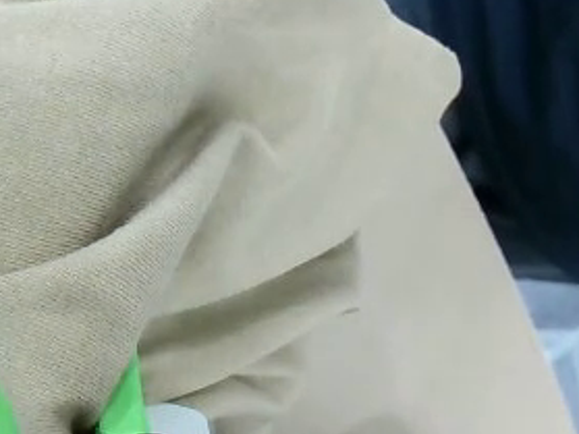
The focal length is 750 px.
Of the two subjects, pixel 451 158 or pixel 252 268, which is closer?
pixel 252 268

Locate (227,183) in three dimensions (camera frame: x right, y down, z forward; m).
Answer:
(-0.010, -0.006, 0.125)

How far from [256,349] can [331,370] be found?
28.2cm

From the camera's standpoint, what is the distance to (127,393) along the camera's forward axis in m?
0.113

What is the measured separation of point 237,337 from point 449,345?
328mm

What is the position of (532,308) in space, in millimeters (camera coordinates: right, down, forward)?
(517, 195, 1538)

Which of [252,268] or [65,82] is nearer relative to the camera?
[65,82]

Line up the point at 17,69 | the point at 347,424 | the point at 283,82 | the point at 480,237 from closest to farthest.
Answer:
the point at 17,69, the point at 283,82, the point at 347,424, the point at 480,237

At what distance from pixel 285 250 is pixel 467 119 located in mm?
429

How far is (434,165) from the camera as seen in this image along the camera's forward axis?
454 millimetres

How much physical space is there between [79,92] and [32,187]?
1.5cm

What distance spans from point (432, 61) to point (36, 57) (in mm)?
91

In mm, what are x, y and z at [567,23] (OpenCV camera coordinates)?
(175, -117, 437)

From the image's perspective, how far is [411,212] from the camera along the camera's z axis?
0.447 metres

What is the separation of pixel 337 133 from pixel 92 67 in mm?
57

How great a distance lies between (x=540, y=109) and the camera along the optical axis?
479 mm

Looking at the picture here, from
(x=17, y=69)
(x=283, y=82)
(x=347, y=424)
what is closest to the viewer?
(x=17, y=69)

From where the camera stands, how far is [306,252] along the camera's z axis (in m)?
0.150

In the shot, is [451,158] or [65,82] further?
[451,158]

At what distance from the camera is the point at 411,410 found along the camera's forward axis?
44.4 centimetres

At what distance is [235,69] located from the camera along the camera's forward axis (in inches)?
4.73

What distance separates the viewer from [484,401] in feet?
1.519

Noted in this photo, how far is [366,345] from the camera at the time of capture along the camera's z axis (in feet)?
1.424
